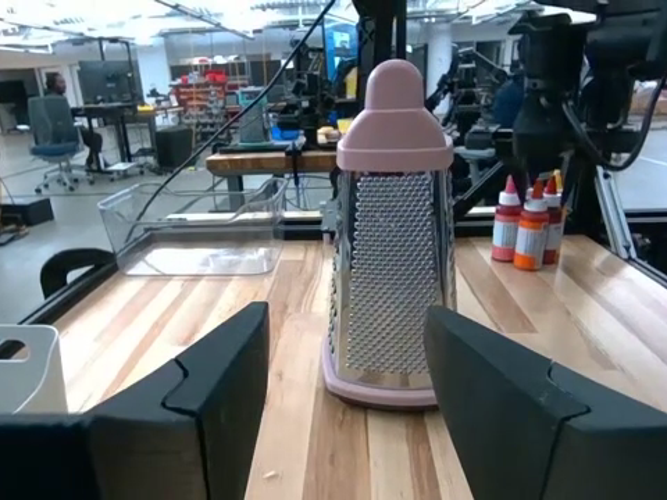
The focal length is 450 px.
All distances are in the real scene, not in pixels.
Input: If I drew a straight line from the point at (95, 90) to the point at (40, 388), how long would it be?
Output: 4607 mm
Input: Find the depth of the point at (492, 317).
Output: 498 mm
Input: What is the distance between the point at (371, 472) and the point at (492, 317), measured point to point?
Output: 258 mm
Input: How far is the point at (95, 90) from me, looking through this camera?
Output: 4108 mm
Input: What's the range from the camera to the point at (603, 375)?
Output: 396 mm
